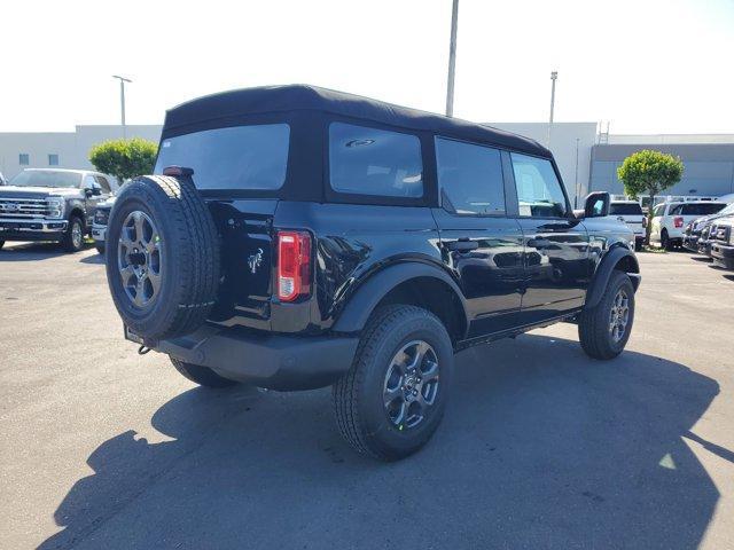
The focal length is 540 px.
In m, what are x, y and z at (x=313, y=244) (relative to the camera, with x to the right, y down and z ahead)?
(-0.26, -0.15, 2.58)

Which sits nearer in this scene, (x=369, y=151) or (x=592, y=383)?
(x=369, y=151)

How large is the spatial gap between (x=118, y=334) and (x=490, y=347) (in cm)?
395

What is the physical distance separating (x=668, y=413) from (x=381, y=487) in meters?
2.36

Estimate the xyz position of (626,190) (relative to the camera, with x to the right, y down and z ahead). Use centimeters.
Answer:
(1065, -346, 2208)

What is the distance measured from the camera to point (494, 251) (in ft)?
12.2

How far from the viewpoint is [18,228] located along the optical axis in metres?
11.9

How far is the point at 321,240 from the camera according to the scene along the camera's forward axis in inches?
103

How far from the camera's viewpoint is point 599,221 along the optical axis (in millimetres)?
5141

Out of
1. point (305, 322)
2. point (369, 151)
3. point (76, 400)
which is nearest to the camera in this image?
point (305, 322)

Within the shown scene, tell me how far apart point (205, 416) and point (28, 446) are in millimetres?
1035

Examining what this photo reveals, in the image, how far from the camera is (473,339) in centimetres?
378

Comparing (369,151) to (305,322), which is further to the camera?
(369,151)

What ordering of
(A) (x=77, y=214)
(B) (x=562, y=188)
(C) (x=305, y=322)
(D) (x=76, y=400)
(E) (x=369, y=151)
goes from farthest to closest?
(A) (x=77, y=214) → (B) (x=562, y=188) → (D) (x=76, y=400) → (E) (x=369, y=151) → (C) (x=305, y=322)

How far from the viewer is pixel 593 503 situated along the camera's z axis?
269 centimetres

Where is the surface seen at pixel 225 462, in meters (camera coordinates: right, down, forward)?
(-0.81, 1.07, 3.07)

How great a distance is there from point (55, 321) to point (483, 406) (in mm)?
5022

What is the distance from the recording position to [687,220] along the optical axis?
17.9m

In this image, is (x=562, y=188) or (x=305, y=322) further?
(x=562, y=188)

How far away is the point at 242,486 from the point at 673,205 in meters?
19.7

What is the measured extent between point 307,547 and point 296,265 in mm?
1244

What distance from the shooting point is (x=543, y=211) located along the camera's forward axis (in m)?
4.46

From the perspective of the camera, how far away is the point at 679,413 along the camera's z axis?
3.90 meters
